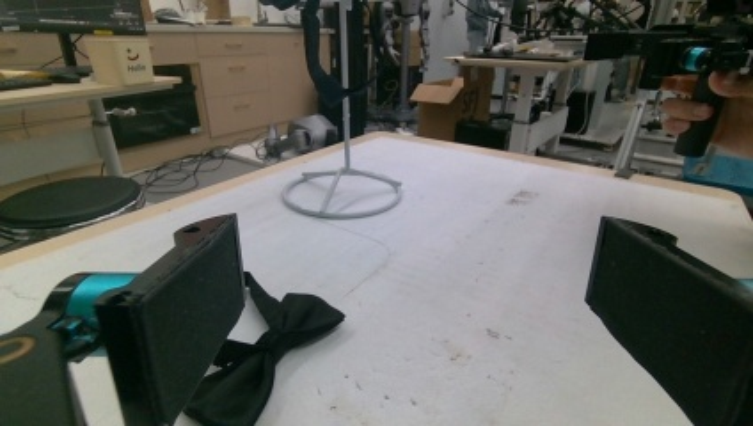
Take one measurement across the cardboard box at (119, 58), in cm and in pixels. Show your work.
Actual size ≈ 15.6 cm
Opposite edges: (119, 36), (119, 84)
Apparent size = 84 − 36 = 48 px
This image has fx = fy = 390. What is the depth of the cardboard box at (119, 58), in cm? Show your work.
Distance from the camera = focal length × actual size ÷ apparent size = 390 × 15.6 ÷ 48 = 126.8 cm
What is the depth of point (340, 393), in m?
0.202
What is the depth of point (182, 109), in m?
2.586
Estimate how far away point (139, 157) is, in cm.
243.5
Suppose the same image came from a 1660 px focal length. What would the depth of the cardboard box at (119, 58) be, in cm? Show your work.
Distance from the camera = focal length × actual size ÷ apparent size = 1660 × 15.6 ÷ 48 = 539.5 cm
